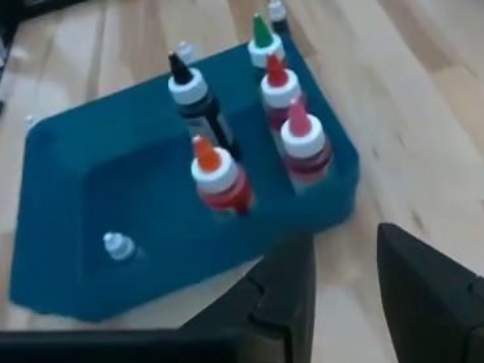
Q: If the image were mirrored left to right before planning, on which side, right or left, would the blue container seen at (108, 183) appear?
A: right
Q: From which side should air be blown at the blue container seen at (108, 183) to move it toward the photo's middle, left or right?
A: left
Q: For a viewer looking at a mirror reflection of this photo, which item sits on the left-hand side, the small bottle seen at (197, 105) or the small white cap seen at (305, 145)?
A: the small white cap
